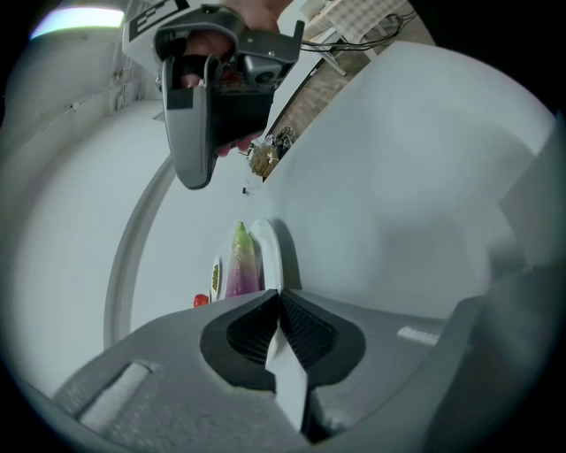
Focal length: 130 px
How far into the scene is the spot at pixel 353,313, counting from the camera? Answer in m. Round it.
0.06 m
How far into the scene is the spot at pixel 214,240, counting from the camera? Answer in m. Round it.
1.28 m
How far into the scene is the spot at pixel 301,287, counting from the camera? Answer in m. Round it.
0.11 m
